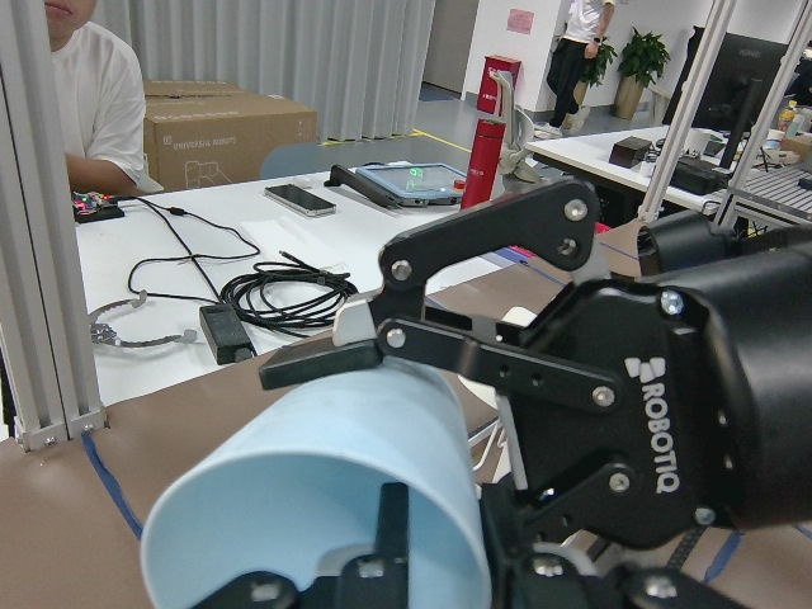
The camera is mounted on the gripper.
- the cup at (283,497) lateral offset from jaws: 5 centimetres to the left.
